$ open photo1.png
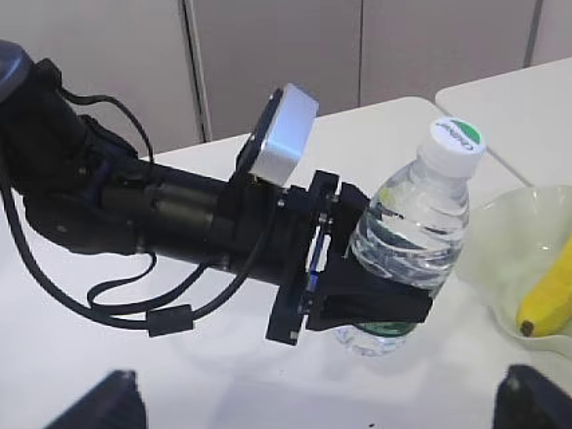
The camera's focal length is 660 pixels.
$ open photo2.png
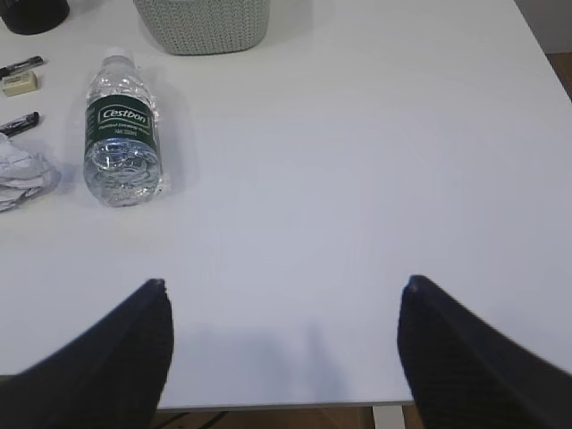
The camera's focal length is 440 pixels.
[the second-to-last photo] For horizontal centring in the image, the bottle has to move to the left.
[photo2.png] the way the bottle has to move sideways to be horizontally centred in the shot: right.
